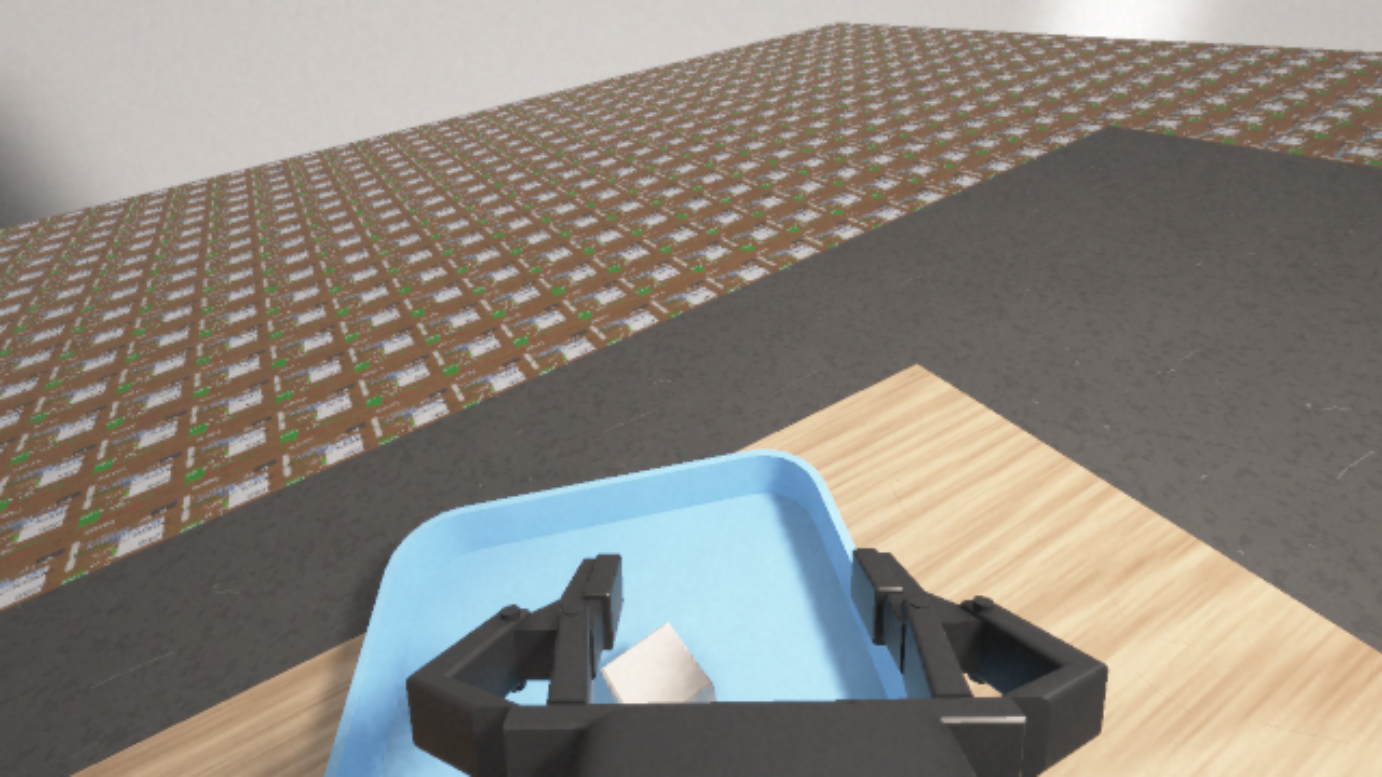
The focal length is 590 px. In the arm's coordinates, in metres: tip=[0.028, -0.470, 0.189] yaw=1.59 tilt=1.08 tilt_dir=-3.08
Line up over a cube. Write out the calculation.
Cube: pixel (657, 672)
Where the gripper would land if lowered straight down: (752, 715)
Error right in the picture: about -0.033 m
Error up in the picture: about 0.005 m
Picture right, in the arm's axes = (cos(yaw), sin(yaw)) = (cos(1.59), sin(1.59)) = (-0.019, 1.000)
Picture up, in the arm's axes = (-sin(yaw), cos(yaw)) = (-1.000, -0.019)
Move = error right * picture right + error up * picture up = -0.033 * (-0.019, 1.000) + 0.005 * (-1.000, -0.019) = (-0.004, -0.033) m
Target = tip + move = (0.028, -0.470) + (-0.004, -0.033) = (0.024, -0.503) m
Length of the move = sqrt((-0.004)^2 + (-0.033)^2) = 0.033 m
Lined up before the move (within 0.02 m)? 0.033 >= 0.02, so no
